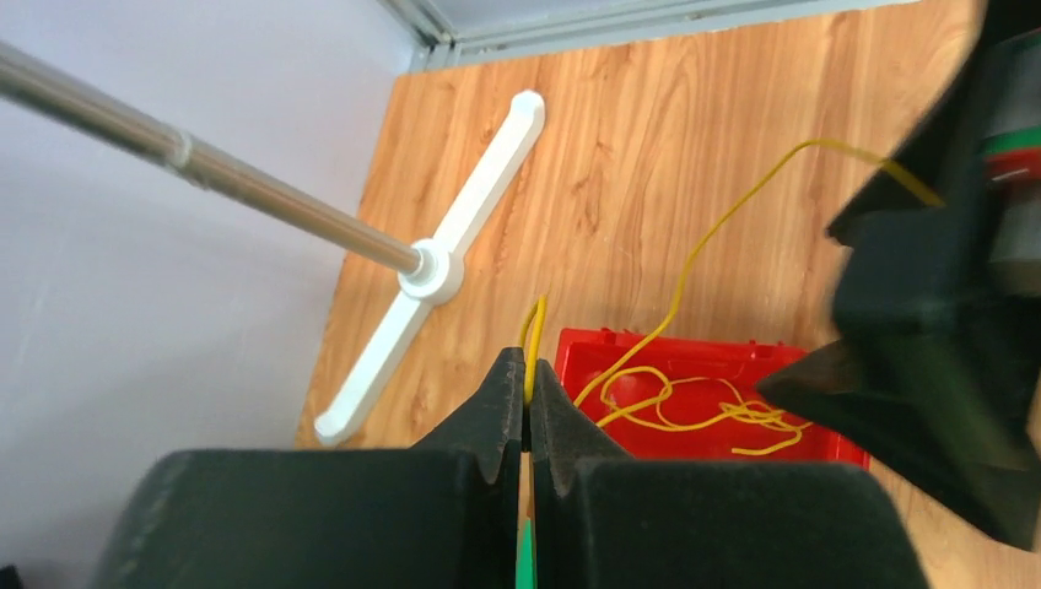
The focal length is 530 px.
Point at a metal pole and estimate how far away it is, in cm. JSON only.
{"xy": [37, 86], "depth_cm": 21.9}
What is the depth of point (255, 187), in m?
0.312
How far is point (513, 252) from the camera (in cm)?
47.1
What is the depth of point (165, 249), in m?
0.421
